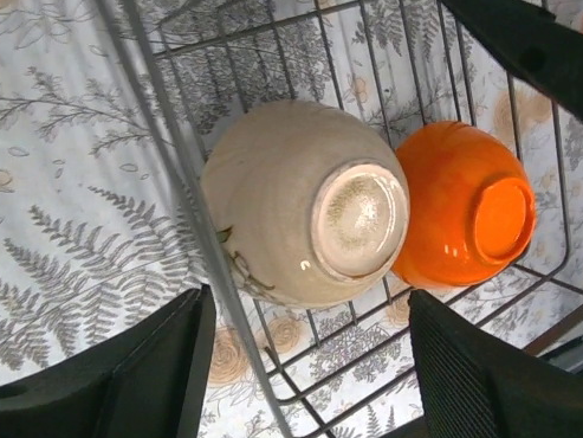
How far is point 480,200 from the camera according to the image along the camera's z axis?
0.292m

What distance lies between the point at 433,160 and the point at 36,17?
221 mm

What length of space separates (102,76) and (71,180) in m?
0.055

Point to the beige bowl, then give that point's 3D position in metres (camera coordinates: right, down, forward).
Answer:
(303, 218), at (0.006, 0.000, 0.229)

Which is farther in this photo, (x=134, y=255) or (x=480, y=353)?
(x=134, y=255)

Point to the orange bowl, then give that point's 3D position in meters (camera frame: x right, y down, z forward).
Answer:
(464,218), at (0.101, 0.000, 0.294)

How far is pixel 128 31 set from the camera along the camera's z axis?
0.263m

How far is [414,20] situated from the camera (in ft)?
1.134

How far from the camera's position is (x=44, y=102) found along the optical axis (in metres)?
0.251

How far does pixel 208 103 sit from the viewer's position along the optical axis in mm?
289

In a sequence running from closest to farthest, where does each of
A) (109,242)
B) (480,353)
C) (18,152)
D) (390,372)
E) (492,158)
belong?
(480,353) < (18,152) < (109,242) < (492,158) < (390,372)

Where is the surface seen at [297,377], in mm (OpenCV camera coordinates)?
(4, 109, 350)

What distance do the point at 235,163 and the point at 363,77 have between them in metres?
0.134

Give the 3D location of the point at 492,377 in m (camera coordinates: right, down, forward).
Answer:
(0.032, 0.025, 0.079)

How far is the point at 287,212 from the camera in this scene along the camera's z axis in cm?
23.0

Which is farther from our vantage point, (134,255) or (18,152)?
(134,255)

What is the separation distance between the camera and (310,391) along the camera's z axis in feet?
1.113

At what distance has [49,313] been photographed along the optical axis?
268 mm

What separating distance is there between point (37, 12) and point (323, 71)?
0.520 feet
